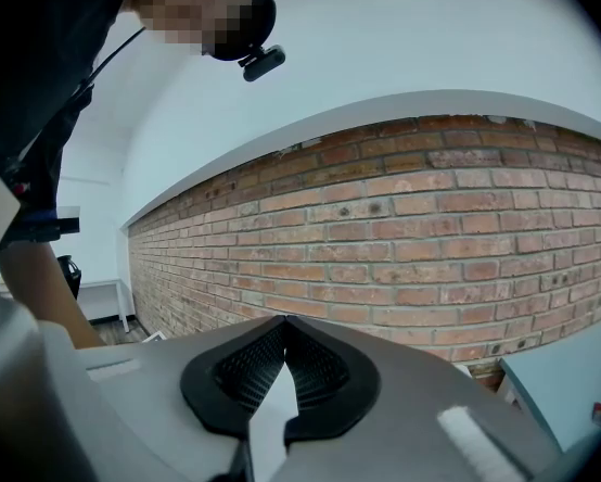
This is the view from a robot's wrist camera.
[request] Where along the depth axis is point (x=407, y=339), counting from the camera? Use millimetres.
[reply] ~367 millimetres
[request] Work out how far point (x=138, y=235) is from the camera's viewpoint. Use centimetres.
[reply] ~130.4 centimetres
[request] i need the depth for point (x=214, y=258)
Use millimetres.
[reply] ~683 millimetres
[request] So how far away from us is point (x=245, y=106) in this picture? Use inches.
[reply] ~16.4 inches
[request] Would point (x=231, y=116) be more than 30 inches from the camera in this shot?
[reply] No
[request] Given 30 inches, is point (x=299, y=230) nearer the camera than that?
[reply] Yes
